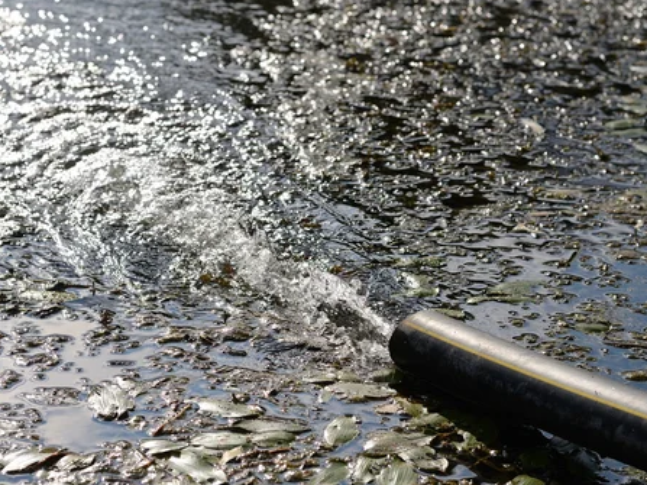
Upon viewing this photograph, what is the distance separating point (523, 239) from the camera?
14.0ft

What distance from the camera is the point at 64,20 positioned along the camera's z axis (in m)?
6.81

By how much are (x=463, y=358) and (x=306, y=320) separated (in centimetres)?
75

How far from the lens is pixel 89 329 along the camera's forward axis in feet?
11.4

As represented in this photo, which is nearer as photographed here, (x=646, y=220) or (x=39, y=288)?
(x=39, y=288)

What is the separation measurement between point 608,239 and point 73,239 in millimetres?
2175

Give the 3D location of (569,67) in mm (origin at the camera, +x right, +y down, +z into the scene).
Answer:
(1505, -1071, 6360)

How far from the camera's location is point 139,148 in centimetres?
498

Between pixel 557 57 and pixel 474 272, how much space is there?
2992 millimetres

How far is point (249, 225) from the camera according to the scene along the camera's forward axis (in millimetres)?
4279

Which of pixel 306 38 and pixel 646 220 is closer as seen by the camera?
pixel 646 220

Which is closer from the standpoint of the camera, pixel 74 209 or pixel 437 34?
pixel 74 209

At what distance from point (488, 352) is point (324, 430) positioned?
1.73ft

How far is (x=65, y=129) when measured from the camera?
5158 mm

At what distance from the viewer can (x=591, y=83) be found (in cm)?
610

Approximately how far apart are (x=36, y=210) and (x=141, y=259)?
651 mm

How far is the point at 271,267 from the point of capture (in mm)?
3956

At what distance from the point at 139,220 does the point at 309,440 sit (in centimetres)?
165

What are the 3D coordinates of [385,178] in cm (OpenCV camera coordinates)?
(29, -29, 479)

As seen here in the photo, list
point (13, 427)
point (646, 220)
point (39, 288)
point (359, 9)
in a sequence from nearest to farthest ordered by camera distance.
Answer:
point (13, 427), point (39, 288), point (646, 220), point (359, 9)

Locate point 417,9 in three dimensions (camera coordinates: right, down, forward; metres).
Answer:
(0.68, -1.67, 7.46)

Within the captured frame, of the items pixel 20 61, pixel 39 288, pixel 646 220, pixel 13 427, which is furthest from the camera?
pixel 20 61

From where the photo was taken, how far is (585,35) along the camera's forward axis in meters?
6.95
